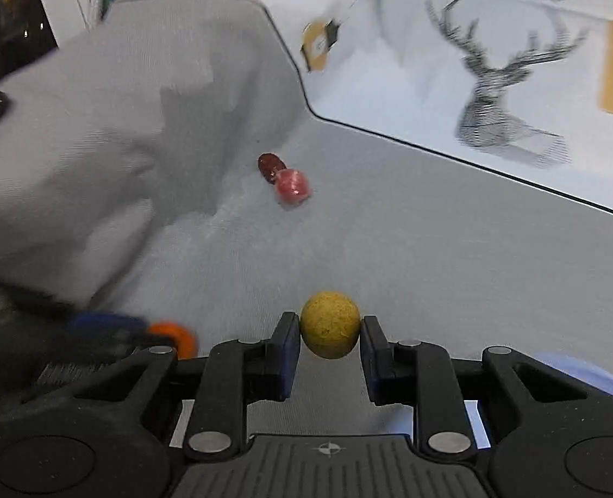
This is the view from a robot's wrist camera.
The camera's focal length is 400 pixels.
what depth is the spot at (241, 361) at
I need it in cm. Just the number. 8.9
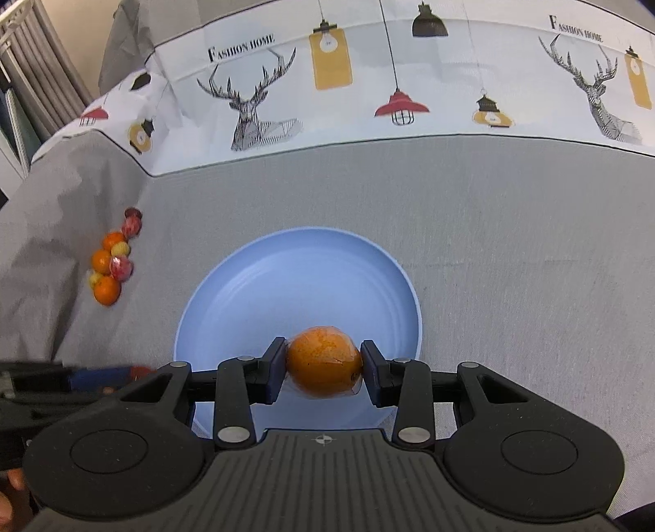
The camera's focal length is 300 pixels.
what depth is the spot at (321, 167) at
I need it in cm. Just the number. 36.9
